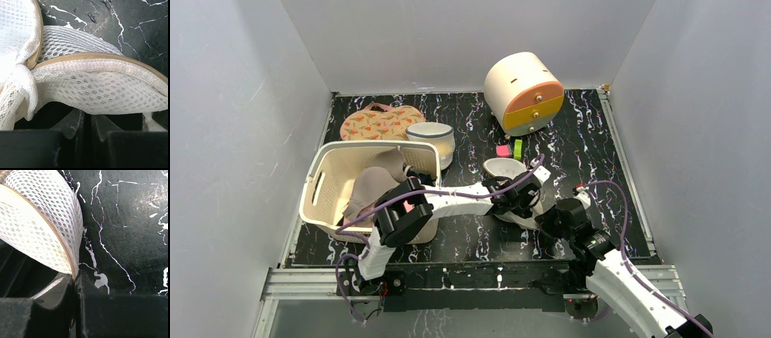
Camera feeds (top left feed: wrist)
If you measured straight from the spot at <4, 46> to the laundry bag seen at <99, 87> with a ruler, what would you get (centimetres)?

approx. 9.7 cm

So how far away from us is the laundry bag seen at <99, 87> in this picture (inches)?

approx. 4.2 in

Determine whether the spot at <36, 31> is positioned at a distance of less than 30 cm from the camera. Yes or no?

yes

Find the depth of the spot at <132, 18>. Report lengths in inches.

approx. 6.3 in

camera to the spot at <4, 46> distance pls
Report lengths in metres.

approx. 0.140 m

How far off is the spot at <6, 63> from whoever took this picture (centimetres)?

approx. 12.4 cm

